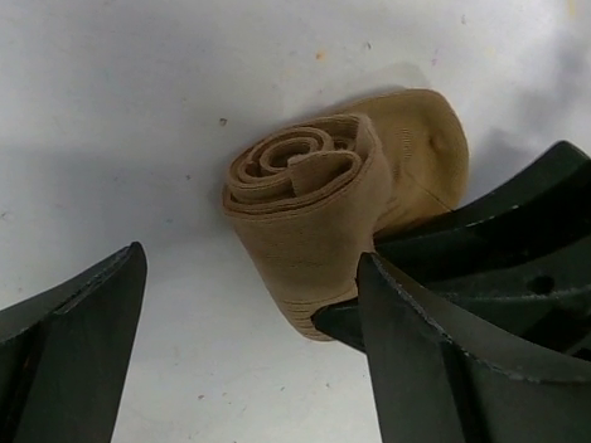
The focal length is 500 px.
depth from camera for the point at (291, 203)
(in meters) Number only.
0.159
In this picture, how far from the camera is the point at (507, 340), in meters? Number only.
0.085
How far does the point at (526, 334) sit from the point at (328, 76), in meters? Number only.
0.119
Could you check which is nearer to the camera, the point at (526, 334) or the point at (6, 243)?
point at (6, 243)
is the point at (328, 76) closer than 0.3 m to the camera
yes
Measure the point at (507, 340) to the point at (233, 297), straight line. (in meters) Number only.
0.137
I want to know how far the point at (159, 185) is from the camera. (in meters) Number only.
0.168
